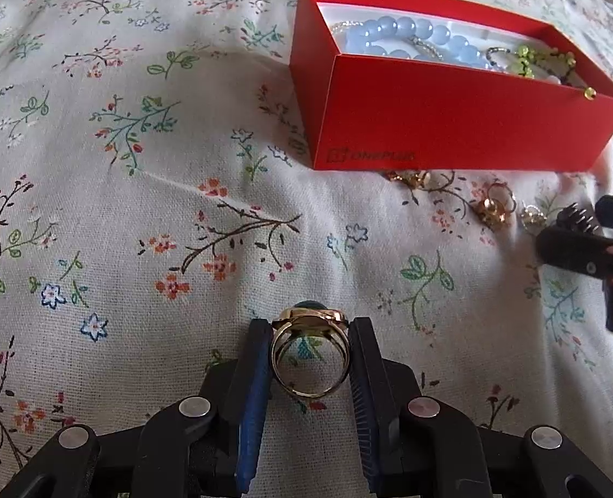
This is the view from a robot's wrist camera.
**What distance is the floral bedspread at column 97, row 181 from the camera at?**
14.9 centimeters

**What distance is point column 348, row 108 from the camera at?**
14.8 centimeters

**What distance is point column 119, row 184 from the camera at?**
14.9 centimeters

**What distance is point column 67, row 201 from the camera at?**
14.3 centimeters

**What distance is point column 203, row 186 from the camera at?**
15.5 centimeters

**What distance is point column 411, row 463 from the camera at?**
6.7 centimeters

